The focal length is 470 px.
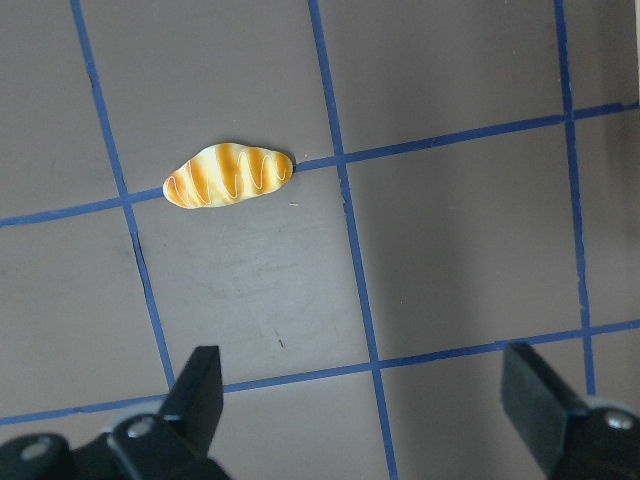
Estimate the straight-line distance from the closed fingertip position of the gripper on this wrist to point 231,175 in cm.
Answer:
35.0

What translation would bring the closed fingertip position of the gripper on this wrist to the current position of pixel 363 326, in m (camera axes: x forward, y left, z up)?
(0.376, -0.029, -0.062)

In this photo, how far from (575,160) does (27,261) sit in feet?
2.016

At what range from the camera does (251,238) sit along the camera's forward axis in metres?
0.519

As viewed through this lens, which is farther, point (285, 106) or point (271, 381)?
point (271, 381)

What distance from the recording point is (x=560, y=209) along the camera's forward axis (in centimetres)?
50.2

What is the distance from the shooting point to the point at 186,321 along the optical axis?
0.541 meters

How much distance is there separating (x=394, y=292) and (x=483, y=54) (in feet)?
0.874

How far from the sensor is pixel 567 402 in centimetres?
10.8

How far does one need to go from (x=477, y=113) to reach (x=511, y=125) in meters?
0.038

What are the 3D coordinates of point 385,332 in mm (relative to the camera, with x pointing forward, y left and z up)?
(536, -66, -108)

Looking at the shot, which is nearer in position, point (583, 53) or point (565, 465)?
point (565, 465)

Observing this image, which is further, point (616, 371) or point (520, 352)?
point (616, 371)

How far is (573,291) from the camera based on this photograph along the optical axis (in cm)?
51.9

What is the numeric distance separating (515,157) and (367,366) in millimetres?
284

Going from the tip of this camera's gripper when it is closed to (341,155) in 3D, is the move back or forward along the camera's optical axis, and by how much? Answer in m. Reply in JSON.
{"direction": "forward", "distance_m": 0.339}

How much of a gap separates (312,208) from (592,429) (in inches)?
16.80

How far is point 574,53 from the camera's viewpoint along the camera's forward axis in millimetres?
471

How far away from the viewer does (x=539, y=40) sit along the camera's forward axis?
1.541 feet

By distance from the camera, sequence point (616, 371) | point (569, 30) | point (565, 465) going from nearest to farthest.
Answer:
point (565, 465) < point (569, 30) < point (616, 371)

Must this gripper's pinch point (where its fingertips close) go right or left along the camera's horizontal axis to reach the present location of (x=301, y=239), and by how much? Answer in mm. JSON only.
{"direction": "left", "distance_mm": 41}

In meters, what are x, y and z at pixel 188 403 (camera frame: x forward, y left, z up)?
(0.109, 0.033, -0.039)

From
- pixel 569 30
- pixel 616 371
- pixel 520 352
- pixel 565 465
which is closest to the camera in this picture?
pixel 565 465

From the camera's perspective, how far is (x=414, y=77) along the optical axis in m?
0.481

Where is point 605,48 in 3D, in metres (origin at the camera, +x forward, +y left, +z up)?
(0.469, -0.279, 0.191)

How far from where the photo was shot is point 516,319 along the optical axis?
0.528 meters
